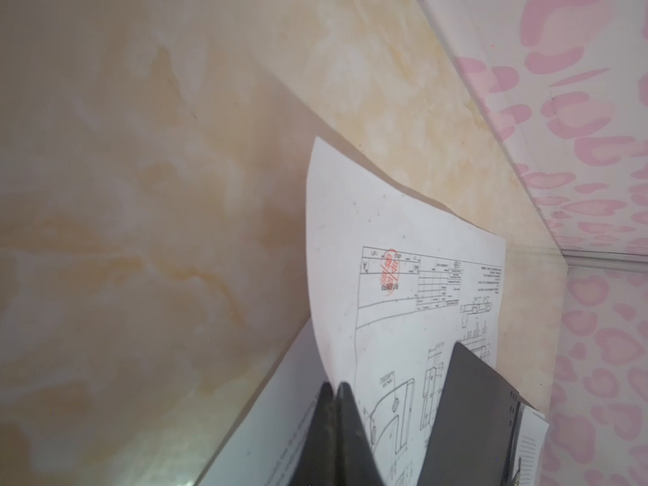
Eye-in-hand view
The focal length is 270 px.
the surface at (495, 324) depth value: 29.4 centimetres
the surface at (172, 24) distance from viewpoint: 8.1 centimetres
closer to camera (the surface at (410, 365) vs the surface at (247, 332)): the surface at (247, 332)
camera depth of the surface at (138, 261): 8.0 centimetres
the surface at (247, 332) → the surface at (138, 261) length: 4.3 centimetres
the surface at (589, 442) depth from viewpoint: 57.2 centimetres
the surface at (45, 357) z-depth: 6.9 centimetres
